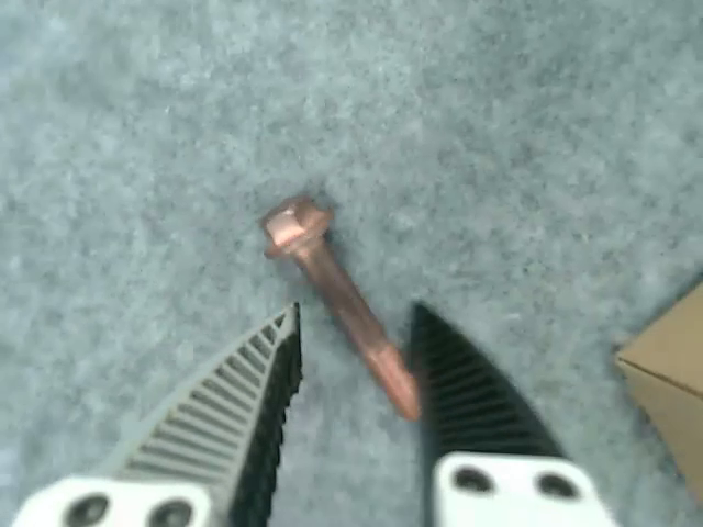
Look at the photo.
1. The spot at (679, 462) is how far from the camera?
approximately 15.3 centimeters
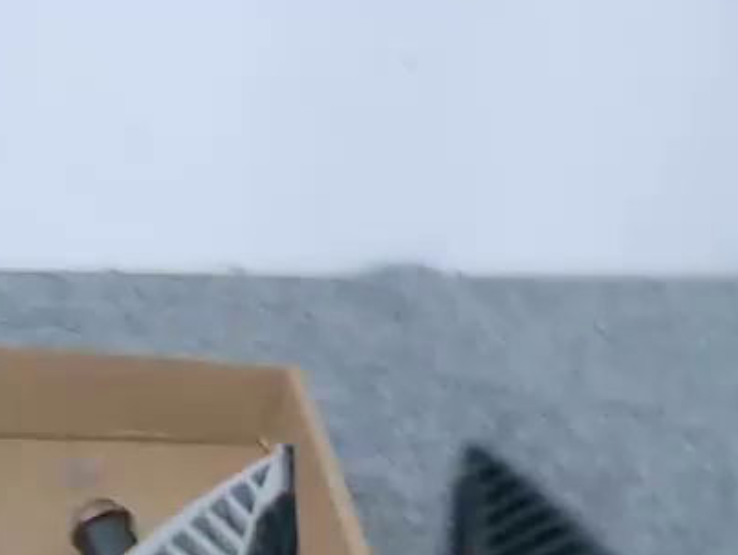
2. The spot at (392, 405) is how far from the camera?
approximately 39.6 centimeters
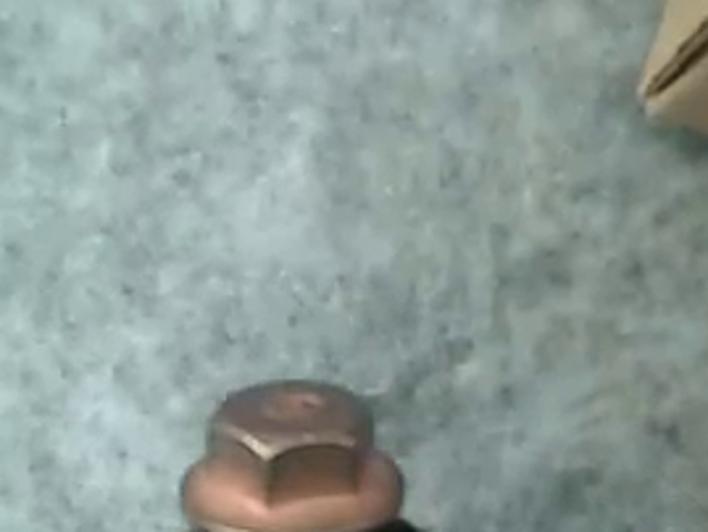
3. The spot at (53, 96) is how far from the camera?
approximately 14.9 centimeters
